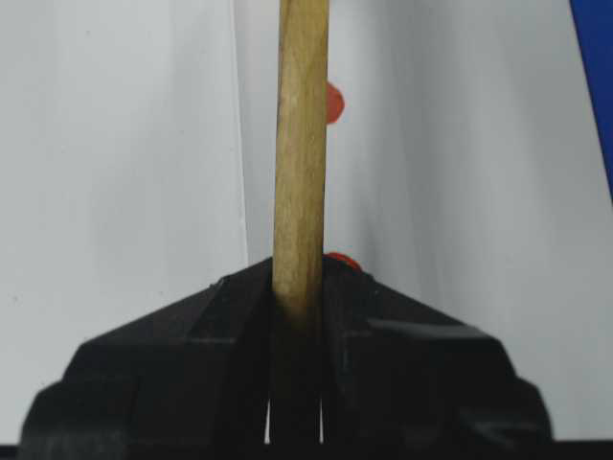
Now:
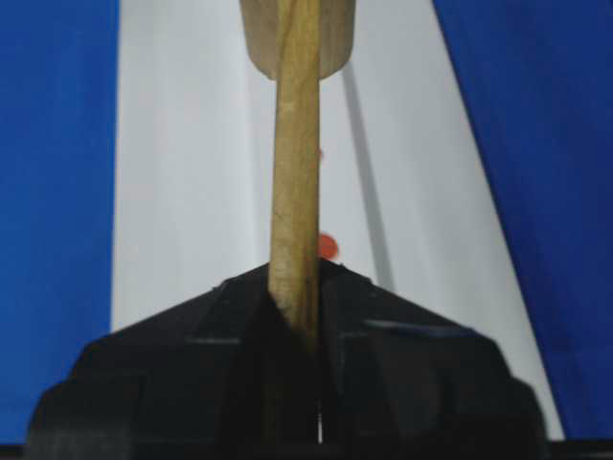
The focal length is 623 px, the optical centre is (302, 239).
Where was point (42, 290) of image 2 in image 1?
out of view
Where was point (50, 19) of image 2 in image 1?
out of view
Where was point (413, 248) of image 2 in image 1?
[451, 250]
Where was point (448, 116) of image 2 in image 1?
[514, 16]
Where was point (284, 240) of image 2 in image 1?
moved
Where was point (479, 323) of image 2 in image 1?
[545, 376]
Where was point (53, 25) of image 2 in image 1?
out of view
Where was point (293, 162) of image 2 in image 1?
moved
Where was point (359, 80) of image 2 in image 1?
out of view
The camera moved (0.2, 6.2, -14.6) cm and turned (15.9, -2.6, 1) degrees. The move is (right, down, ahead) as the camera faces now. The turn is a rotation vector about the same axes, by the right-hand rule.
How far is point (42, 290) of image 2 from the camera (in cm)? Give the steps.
Same point in image 1: out of view, so can't triangulate
Depth by eye ~ 34.3 cm
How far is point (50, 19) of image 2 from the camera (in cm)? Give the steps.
Same point in image 1: out of view, so can't triangulate
Depth by eye ~ 43.2 cm
